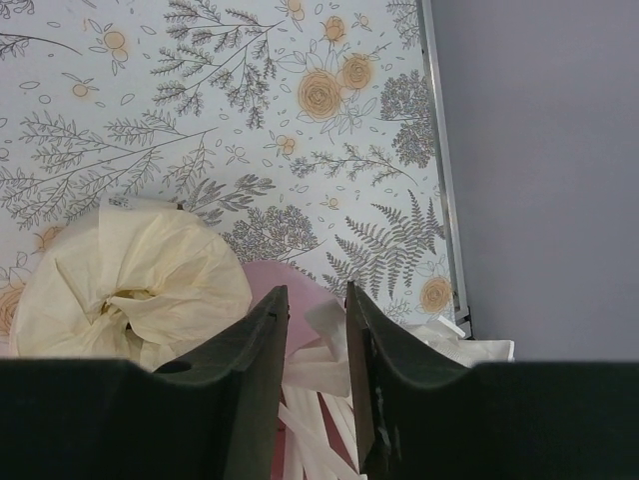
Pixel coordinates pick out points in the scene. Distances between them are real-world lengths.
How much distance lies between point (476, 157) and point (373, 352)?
364 millimetres

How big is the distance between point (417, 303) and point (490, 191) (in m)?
0.137

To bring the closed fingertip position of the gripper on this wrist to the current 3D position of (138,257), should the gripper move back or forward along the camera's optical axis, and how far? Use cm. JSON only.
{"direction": "forward", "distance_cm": 4.3}

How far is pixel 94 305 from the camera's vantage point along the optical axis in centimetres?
18.8

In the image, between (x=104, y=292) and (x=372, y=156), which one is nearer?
(x=104, y=292)

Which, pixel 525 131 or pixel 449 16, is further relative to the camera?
pixel 449 16

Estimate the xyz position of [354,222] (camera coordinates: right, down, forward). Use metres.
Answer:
(0.033, -0.021, 0.370)

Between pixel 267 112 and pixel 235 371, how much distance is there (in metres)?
0.283

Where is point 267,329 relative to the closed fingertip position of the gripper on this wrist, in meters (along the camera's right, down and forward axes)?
(-0.012, 0.002, -0.050)

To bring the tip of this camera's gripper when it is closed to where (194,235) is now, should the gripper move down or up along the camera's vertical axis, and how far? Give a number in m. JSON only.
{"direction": "up", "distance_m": 0.024}

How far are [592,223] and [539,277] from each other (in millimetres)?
79

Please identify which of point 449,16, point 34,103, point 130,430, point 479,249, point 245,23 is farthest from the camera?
point 479,249

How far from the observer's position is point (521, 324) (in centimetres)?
41.2

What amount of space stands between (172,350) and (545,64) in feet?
1.119

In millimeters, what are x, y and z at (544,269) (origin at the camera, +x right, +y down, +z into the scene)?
(212, 24, 366)

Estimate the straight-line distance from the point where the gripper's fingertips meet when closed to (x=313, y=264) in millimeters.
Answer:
212

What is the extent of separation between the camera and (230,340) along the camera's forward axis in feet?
0.299

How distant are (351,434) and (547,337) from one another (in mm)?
278

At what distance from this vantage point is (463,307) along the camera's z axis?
46.0 centimetres

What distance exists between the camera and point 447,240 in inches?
16.75

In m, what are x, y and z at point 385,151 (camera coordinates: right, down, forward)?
(0.062, -0.087, 0.369)

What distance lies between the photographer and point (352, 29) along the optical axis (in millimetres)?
335

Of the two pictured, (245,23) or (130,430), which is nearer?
(130,430)

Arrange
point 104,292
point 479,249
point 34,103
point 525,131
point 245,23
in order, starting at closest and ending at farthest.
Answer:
point 104,292 < point 34,103 < point 245,23 < point 525,131 < point 479,249

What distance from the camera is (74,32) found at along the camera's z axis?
0.261m

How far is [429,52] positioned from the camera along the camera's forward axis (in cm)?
38.0

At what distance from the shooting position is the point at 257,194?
32.9 cm
